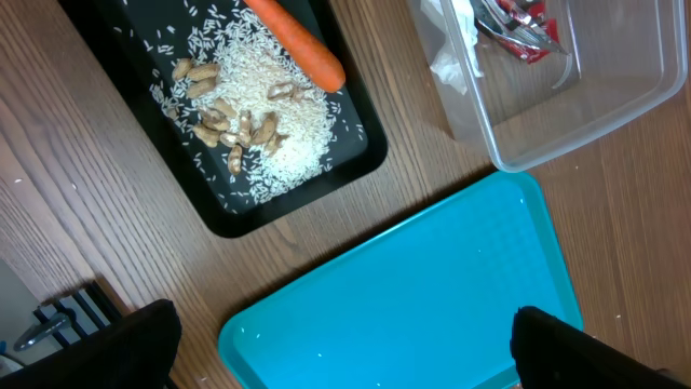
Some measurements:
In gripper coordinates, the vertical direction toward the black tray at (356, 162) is down.
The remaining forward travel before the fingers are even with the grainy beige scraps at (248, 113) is 25.7 centimetres.
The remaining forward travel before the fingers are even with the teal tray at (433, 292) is 26.4 centimetres.
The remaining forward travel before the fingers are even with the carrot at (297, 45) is 26.2 centimetres.
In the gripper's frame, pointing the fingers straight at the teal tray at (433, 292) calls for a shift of 10.6 centimetres to the right and 22.4 centimetres down.
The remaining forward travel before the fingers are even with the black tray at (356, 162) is 27.2 centimetres.
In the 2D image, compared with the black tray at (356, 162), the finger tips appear lower.
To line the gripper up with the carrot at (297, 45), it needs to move 4.3 centimetres to the left.
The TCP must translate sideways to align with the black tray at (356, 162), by 1.0 centimetres to the right.
